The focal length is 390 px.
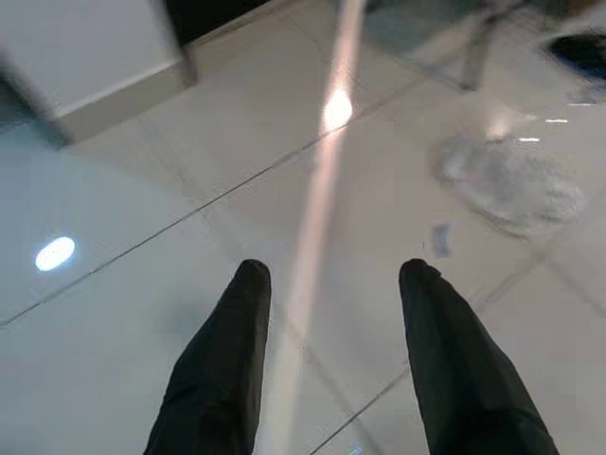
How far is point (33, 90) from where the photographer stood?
82.9 centimetres

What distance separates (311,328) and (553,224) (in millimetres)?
621

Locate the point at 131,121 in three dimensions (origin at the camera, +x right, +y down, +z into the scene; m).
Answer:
(-0.454, -0.269, 0.979)

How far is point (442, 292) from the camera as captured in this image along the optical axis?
3.34 inches

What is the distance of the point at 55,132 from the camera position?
3.006ft

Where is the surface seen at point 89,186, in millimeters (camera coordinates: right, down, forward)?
(-514, -94, 893)

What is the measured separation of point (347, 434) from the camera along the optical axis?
703 mm

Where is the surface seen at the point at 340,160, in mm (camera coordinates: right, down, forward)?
(84, -164, 958)

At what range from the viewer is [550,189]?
0.890 meters

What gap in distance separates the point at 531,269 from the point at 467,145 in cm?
32.9

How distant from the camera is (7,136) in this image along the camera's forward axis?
0.939 meters

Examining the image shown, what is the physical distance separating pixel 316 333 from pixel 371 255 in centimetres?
21.2

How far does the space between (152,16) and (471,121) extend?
833 mm

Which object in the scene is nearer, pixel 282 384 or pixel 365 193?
pixel 282 384

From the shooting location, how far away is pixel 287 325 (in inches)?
31.10

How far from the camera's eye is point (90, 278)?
81.5cm

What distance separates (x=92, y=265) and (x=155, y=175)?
0.249 m

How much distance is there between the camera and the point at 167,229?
33.96 inches

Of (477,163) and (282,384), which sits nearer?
(282,384)

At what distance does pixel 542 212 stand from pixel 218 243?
755 mm
